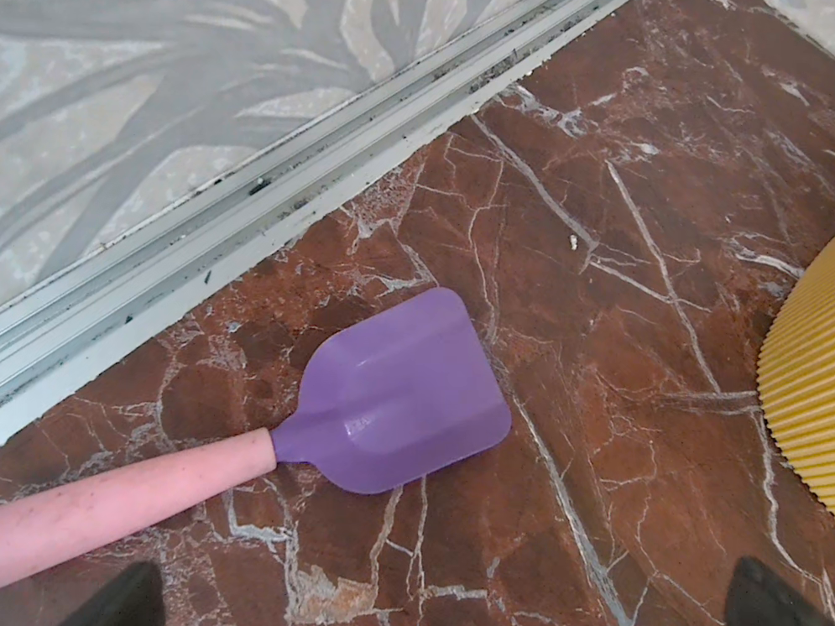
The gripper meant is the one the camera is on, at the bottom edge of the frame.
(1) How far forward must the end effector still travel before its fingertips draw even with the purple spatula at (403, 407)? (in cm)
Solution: 13.5 centimeters along the approach axis.
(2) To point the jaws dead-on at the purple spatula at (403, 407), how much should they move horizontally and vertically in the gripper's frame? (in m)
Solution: It's 0.014 meters to the left and 0.071 meters down in the gripper's frame.
